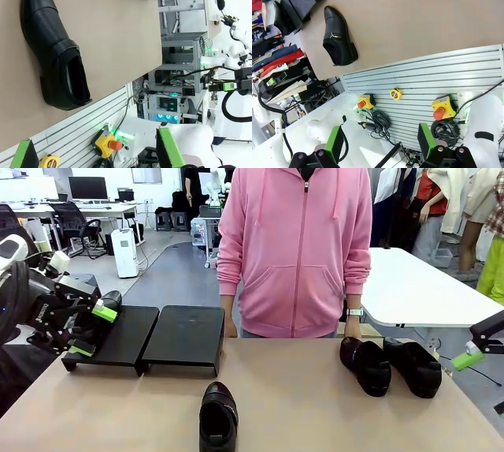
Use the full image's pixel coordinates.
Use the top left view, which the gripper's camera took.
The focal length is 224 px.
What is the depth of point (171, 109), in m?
2.773
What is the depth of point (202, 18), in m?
3.421
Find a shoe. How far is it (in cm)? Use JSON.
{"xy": [54, 48], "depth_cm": 39.7}
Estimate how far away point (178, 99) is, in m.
2.679
